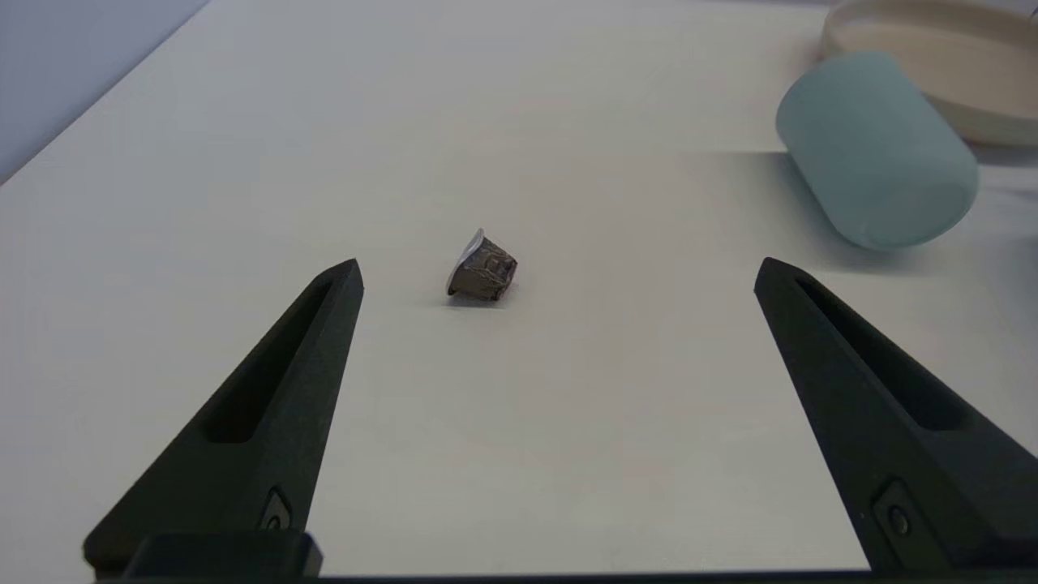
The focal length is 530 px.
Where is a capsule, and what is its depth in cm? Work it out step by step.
Location: (482, 268)
Edges: (467, 296), (501, 247)
Size in pixels = √((501 - 467)² + (296 - 247)²) = 60 px
Real size ≈ 3.0 cm
Distance = focal length · real size / size in pixels = 530 · 3.0 / 60 = 26.5 cm
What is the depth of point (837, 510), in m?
0.20
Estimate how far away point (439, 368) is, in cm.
23.7
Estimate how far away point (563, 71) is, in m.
0.43
